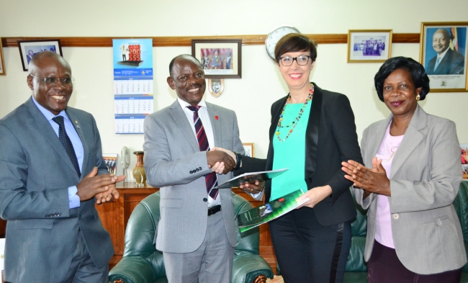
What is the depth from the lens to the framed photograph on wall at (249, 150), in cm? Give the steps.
Edges: (248, 142), (249, 156)
Physical size across the view ≈ 15.4 cm
Size in the image = √((249 − 248)² + (156 − 142)²) = 14 px
Focal length ≈ 370 px
Distance from the camera = focal length × physical size / size in the image = 370 × 15.4 / 14 = 407.0 cm
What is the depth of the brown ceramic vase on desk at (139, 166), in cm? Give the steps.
Edges: (137, 150), (140, 185)
Physical size across the view ≈ 36.2 cm
Size in the image = √((140 − 137)² + (185 − 150)²) = 35 px
Distance from the camera = focal length × physical size / size in the image = 370 × 36.2 / 35 = 382.7 cm
